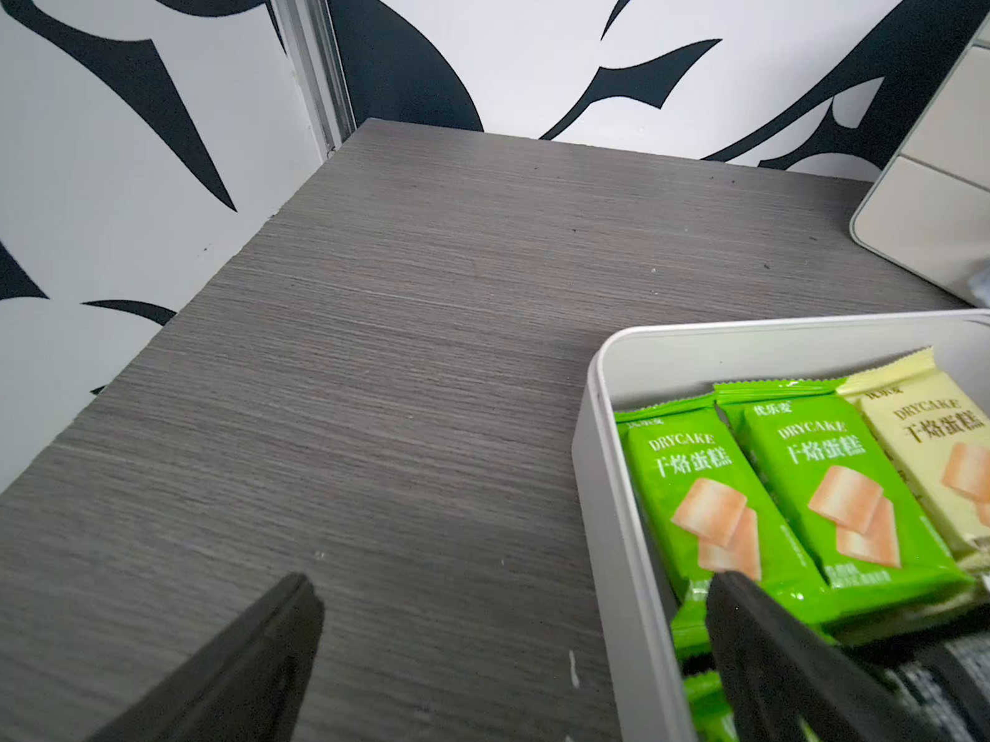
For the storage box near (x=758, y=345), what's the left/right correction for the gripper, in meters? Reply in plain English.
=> To line the gripper up with the storage box near (x=758, y=345), it needs to move 0.10 metres right.
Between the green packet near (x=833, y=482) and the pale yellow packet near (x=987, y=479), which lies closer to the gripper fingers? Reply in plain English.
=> Of the pale yellow packet near (x=987, y=479) and the green packet near (x=833, y=482), the fingertips are closer to the green packet.
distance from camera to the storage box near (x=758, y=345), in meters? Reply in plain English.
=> The camera's distance to the storage box near (x=758, y=345) comes out to 0.17 metres.
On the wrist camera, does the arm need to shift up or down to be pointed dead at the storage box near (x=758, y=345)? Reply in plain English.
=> For the jaws to point directly at the storage box near (x=758, y=345), the camera frame direction is up.
